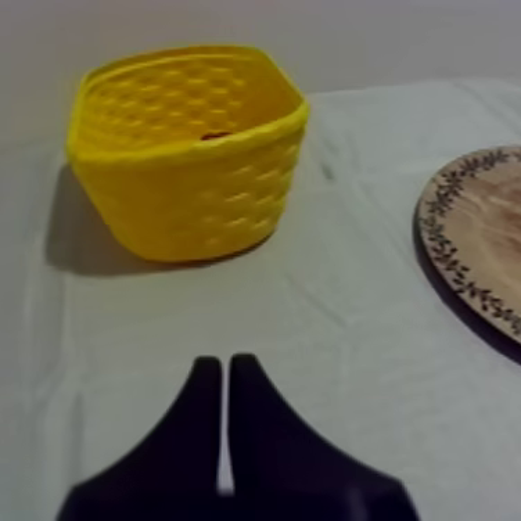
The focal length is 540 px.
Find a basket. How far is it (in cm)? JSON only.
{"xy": [187, 154], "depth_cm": 36.9}
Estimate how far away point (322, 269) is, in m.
0.422
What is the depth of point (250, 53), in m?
0.523
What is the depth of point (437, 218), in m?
0.439
